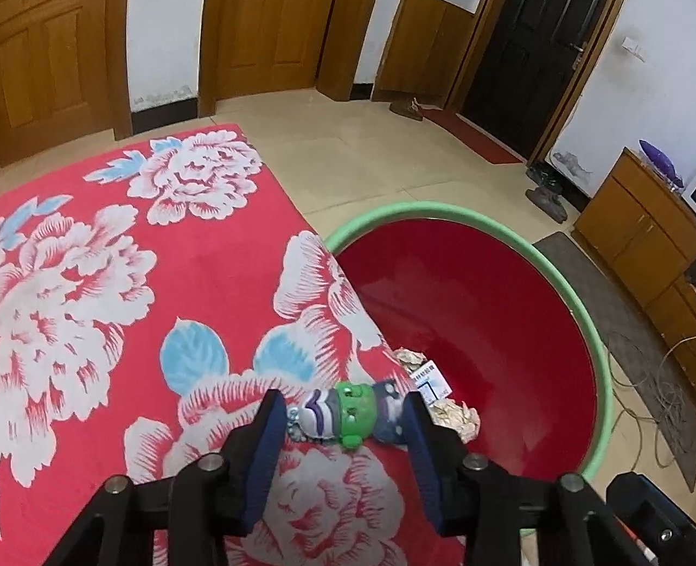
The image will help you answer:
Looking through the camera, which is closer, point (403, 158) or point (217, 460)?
point (217, 460)

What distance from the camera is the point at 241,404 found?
126mm

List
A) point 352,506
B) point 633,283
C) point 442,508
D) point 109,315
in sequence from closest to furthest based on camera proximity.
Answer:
1. point 442,508
2. point 352,506
3. point 109,315
4. point 633,283

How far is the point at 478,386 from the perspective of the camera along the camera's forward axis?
36.3 centimetres

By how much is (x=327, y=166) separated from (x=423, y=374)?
112.5 centimetres

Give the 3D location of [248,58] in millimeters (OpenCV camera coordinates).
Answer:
(-576, -1335, 1575)

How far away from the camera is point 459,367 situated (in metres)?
0.386

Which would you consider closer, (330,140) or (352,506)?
(352,506)

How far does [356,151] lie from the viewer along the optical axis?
4.851ft

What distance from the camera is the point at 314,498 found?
107 millimetres

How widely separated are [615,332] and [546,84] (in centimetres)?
176.1

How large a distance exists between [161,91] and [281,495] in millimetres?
1763

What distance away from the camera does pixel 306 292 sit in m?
0.172

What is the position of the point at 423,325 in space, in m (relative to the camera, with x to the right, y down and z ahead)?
(0.087, 0.047, 0.371)

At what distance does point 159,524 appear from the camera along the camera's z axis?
2.22 inches

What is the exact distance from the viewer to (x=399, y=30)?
167.6 centimetres

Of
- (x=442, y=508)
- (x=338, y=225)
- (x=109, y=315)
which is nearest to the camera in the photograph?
(x=442, y=508)

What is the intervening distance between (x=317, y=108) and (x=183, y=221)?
6.100 feet

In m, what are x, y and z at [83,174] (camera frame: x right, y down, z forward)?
(-0.223, -0.099, 0.207)

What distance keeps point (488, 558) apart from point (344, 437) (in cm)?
8.5

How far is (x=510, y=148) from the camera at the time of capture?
7.144 feet

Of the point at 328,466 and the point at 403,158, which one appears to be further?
the point at 403,158

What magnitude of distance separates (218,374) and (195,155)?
0.196 m
